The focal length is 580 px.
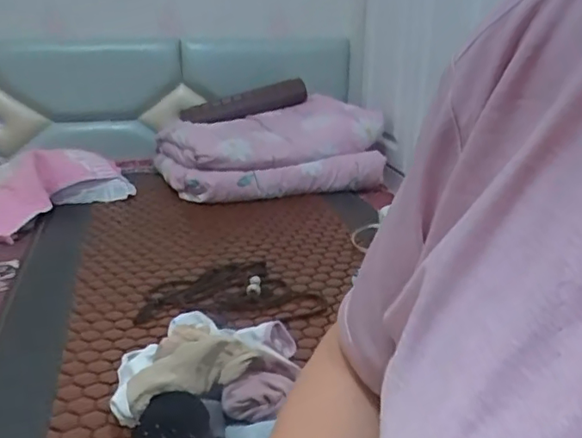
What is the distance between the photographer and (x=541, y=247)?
0.667 ft

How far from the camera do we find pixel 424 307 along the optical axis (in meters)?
0.238

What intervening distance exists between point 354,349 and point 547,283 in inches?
7.01

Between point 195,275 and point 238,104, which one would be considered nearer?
point 195,275

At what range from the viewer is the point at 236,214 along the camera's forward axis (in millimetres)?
1446

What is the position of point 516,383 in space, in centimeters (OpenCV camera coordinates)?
(7.3, 5.3, 19.0)

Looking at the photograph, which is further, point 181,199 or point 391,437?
point 181,199

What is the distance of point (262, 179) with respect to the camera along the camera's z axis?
1424mm

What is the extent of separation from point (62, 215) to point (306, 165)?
0.601m

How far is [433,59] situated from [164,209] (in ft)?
2.375

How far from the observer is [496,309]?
20.8 cm

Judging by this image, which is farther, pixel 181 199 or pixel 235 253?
pixel 181 199

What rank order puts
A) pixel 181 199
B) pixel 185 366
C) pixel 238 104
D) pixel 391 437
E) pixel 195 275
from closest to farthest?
pixel 391 437, pixel 185 366, pixel 195 275, pixel 181 199, pixel 238 104

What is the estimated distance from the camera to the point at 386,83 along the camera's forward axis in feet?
4.985

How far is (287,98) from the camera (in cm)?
196.7

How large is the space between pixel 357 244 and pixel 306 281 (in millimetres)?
184

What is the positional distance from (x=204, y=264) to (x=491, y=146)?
96.1 centimetres

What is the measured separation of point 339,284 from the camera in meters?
1.045

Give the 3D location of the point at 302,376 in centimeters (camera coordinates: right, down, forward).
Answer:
(0.8, 10.5, 39.0)

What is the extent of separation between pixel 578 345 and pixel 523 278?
0.032 metres

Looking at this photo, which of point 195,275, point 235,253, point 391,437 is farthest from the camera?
point 235,253

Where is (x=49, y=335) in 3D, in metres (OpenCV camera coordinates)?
(-0.385, 0.186, 0.930)

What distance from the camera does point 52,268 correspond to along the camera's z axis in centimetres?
111.5
